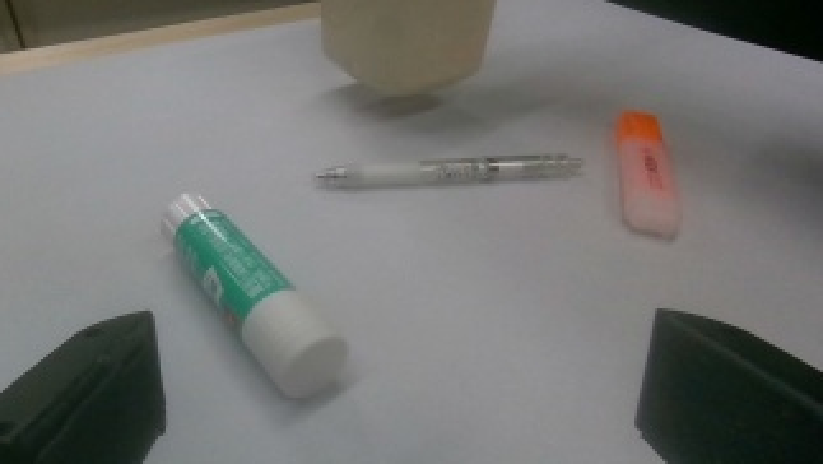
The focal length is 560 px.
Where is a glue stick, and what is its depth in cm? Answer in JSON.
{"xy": [296, 345], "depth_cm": 17.0}
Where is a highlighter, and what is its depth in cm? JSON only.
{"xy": [648, 184], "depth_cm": 27.6}
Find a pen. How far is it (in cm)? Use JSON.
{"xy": [523, 166], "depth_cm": 29.3}
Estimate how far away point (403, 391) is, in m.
0.19
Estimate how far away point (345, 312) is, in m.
0.21
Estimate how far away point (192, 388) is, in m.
0.18
